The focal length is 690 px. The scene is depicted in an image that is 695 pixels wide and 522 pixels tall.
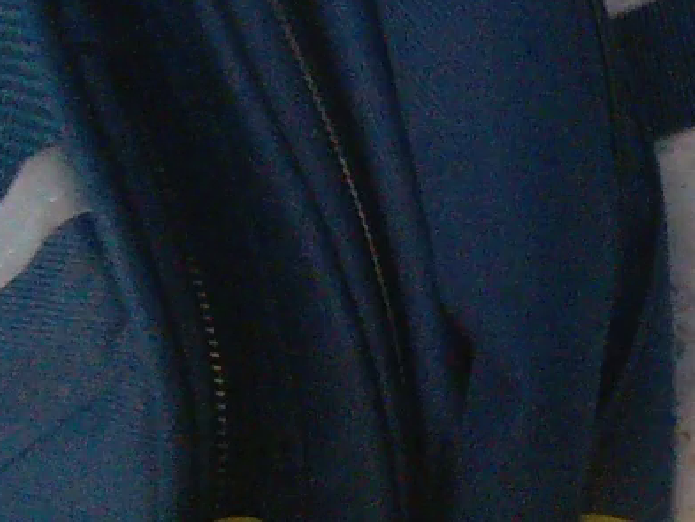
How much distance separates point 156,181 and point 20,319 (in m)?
0.033

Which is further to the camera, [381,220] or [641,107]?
[641,107]

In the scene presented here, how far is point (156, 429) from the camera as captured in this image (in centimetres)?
8.7

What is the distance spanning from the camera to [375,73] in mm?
90

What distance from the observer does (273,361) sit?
9.3 cm

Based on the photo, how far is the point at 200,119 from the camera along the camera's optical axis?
90 mm

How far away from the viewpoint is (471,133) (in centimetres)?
8.6

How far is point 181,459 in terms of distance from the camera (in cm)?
8.6

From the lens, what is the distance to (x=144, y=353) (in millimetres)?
86

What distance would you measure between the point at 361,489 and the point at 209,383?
0.024 meters

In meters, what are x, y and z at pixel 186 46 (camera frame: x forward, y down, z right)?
(0.090, -0.027, -0.020)

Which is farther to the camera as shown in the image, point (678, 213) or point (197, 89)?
point (678, 213)

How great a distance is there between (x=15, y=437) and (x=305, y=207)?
0.062 metres

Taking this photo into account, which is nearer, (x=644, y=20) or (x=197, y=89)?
(x=197, y=89)

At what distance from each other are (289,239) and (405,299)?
0.056 ft

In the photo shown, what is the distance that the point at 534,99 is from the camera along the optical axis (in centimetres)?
8.4

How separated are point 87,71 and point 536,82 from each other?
0.180 ft

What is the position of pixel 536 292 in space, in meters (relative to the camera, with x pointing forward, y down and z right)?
(0.083, 0.004, 0.023)

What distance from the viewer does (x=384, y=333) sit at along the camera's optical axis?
0.296ft

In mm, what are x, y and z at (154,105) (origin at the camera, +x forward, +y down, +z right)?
(92, -20, -25)

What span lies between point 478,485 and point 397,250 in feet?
0.103
